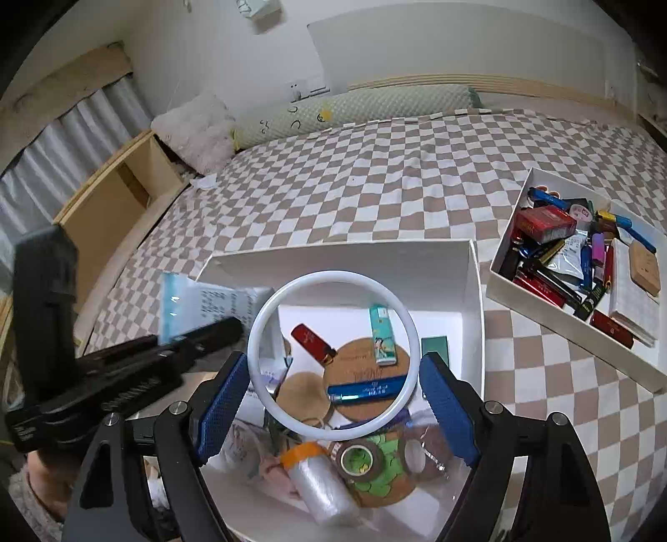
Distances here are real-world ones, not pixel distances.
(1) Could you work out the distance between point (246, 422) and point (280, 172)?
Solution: 57.8 cm.
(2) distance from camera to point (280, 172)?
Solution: 61.2 cm.
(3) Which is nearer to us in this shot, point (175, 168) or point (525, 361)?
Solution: Point (525, 361).
